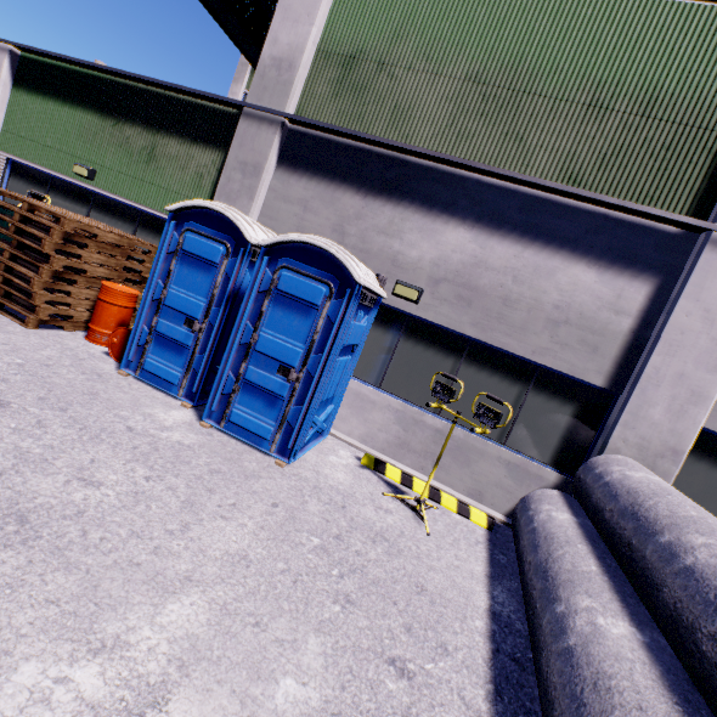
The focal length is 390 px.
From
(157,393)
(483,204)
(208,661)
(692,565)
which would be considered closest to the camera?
(208,661)

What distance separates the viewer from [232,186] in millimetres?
7573

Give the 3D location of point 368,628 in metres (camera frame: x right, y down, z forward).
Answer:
(0.08, 2.17, 3.14)

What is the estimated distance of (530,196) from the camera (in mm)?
6137

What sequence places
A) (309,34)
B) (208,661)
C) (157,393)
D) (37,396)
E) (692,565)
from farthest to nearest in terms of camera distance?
(309,34) → (157,393) → (37,396) → (692,565) → (208,661)

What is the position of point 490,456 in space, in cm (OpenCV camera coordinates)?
(217, 161, 638)

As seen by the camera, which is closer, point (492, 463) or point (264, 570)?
point (264, 570)

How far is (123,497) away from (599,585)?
422 cm

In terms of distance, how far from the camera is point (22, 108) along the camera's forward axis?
965 centimetres

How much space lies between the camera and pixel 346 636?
2.99 meters

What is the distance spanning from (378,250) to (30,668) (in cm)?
636

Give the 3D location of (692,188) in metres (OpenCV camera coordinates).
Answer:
(4.76, -2.42, 5.49)

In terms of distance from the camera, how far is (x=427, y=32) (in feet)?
21.6

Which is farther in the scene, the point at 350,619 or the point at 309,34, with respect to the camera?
the point at 309,34

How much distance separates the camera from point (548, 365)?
609cm

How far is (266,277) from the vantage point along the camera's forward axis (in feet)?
17.2

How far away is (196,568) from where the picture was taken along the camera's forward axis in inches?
121

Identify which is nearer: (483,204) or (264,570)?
(264,570)

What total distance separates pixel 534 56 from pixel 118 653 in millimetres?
8601

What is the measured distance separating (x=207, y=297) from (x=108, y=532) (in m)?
3.54

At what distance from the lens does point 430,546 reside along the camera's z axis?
469 cm

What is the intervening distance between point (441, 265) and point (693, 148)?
12.5 ft

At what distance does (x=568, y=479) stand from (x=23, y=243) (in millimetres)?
9761
